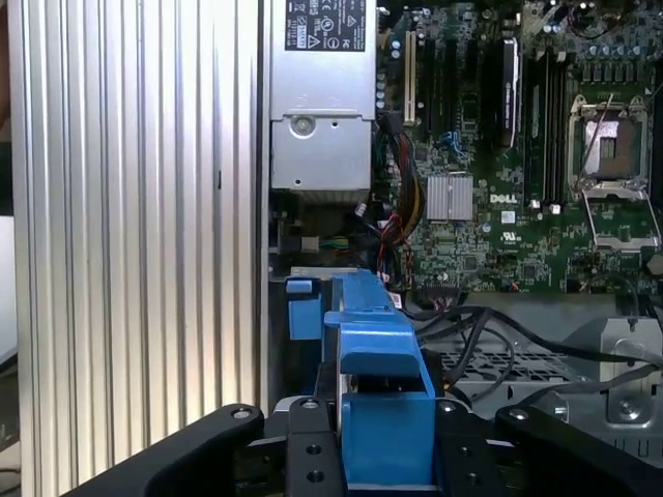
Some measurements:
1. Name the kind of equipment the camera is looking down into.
An open desktop computer
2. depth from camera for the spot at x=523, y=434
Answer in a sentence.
Looking through the camera, the spot at x=523, y=434 is about 9.8 centimetres away.
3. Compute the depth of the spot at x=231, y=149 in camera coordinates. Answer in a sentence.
The spot at x=231, y=149 sits 42.3 centimetres from the camera.
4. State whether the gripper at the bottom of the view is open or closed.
Closed around something blue
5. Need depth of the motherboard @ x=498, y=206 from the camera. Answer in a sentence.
From the look of it, the motherboard @ x=498, y=206 is 39.9 centimetres from the camera.
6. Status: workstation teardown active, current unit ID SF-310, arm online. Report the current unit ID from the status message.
SF-310
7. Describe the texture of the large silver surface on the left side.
It has straight, parallel ridges running from top to bottom.
